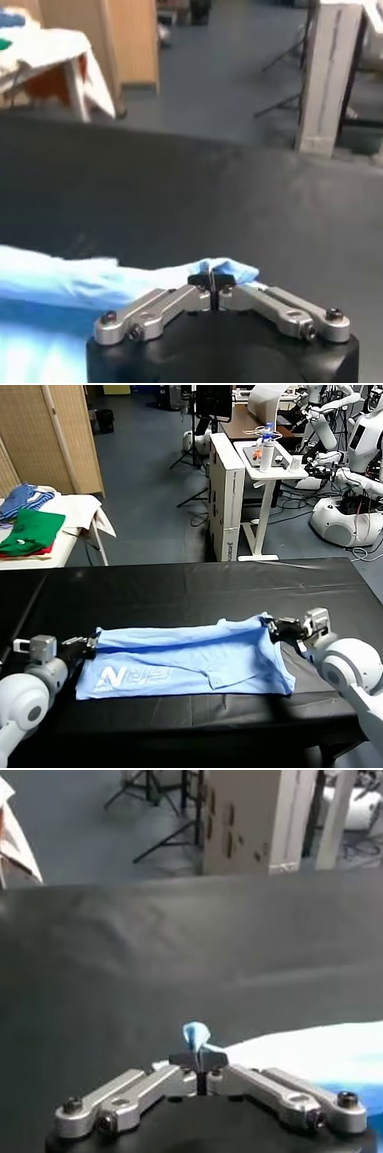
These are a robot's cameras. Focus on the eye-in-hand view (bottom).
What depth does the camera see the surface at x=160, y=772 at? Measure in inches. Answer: ~134.5 in
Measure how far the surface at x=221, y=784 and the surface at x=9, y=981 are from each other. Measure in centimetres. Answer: ~149.5 cm
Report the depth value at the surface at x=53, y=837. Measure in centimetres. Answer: ~268.6 cm
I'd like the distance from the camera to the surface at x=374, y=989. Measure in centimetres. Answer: ~38.1 cm
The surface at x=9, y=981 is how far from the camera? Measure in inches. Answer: ~14.4 in
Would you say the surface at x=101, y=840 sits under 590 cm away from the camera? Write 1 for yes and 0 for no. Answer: 1
